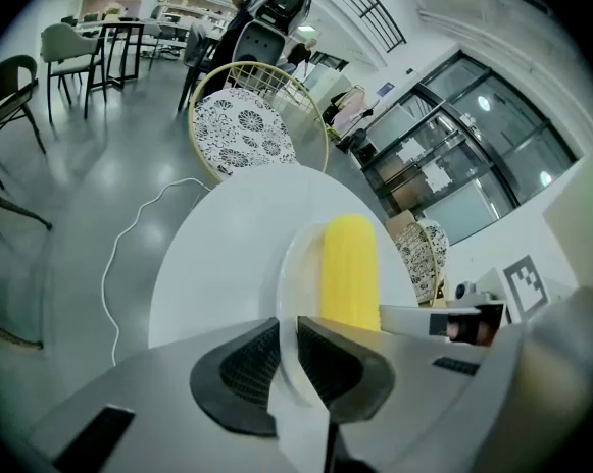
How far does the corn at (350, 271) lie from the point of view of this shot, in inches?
Approx. 5.1 inches

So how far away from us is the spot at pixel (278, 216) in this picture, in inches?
Approx. 6.4 inches

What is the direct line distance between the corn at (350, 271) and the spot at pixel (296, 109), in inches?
Approx. 186.8 inches

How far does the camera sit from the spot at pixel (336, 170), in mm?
Approx. 2714 millimetres

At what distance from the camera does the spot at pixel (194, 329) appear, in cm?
Approx. 7.3 centimetres

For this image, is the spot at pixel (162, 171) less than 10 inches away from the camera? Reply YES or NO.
NO

